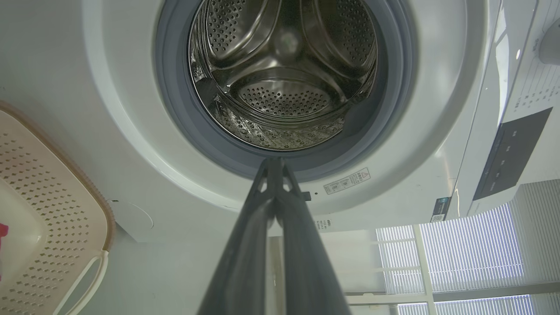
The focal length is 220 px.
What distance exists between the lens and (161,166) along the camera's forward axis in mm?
380

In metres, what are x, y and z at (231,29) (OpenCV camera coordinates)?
(-0.134, -0.350, 0.609)

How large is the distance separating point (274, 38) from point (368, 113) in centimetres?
41.2

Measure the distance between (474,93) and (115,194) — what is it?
0.621m

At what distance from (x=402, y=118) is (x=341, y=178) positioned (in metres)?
0.136

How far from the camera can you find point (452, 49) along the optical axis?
0.245 meters

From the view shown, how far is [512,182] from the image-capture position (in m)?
0.349

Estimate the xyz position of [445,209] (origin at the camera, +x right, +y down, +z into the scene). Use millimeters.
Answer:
(299, 103, 376)

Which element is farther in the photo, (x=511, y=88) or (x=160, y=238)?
(x=160, y=238)

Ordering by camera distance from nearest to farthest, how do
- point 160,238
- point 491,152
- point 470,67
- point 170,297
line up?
1. point 470,67
2. point 491,152
3. point 160,238
4. point 170,297

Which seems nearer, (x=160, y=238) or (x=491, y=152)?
(x=491, y=152)

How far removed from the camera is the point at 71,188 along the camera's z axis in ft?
1.123

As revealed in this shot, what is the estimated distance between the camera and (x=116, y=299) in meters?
0.489

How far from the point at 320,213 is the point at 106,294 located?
52.0 cm

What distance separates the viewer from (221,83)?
2.263 feet

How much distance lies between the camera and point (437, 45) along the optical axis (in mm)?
246

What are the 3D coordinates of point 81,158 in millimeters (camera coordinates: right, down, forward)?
(-360, 12, 380)

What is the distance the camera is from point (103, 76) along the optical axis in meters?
0.295

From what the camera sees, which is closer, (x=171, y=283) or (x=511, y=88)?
(x=511, y=88)

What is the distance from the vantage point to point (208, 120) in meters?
0.394

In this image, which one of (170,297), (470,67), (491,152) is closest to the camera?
(470,67)

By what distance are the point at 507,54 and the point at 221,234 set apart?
549mm

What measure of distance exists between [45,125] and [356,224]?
1.905ft
